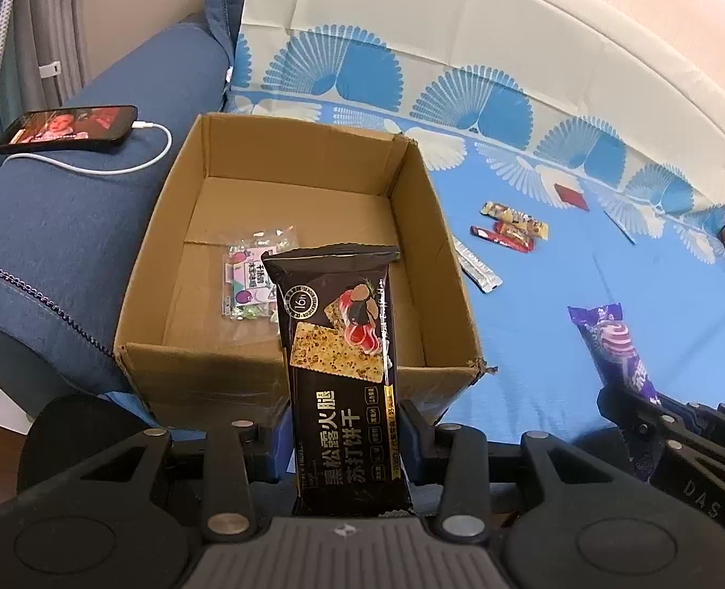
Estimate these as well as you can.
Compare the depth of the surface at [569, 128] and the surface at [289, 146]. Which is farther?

surface at [569, 128]

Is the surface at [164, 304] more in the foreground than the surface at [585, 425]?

Yes.

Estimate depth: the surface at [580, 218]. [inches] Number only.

28.9

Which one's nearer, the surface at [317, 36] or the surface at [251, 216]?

surface at [251, 216]

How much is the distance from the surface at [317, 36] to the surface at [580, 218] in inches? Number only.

24.9

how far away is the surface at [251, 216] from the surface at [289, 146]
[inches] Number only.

4.2

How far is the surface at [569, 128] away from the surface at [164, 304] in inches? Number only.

34.5

